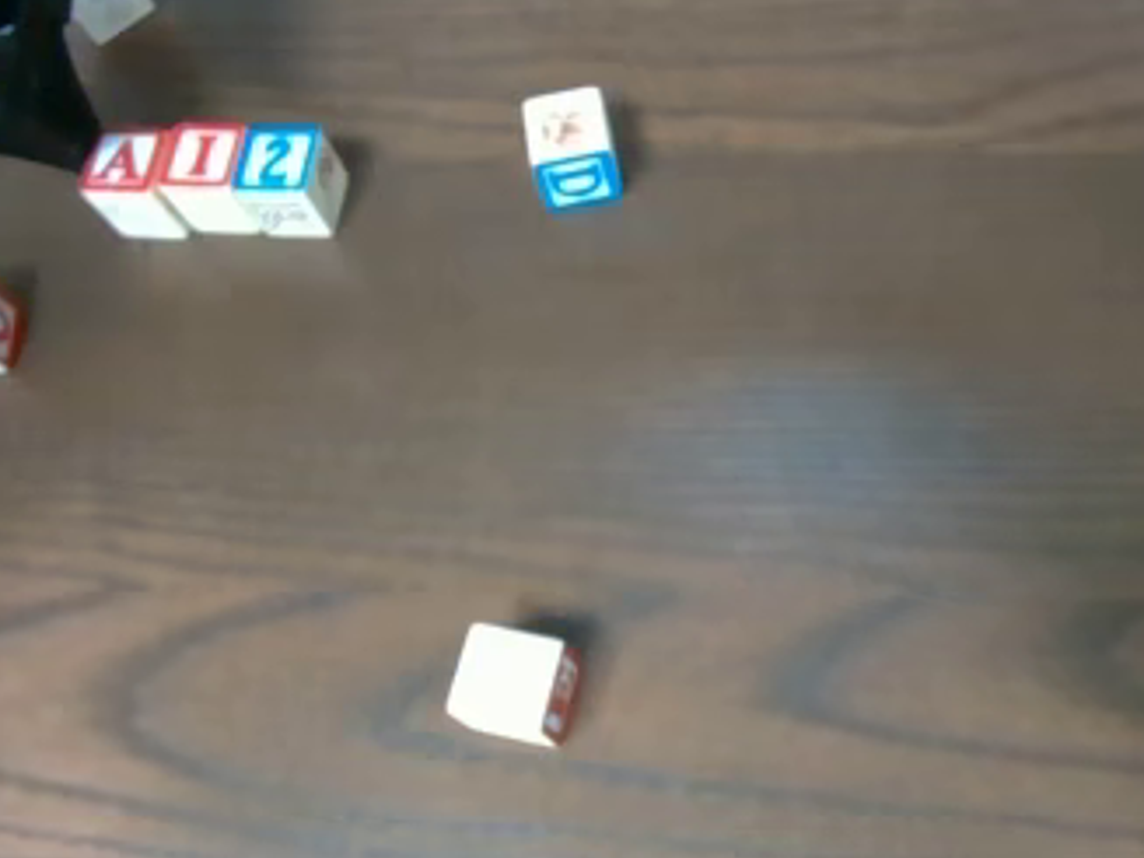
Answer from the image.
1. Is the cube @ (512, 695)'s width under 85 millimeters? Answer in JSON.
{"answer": true}
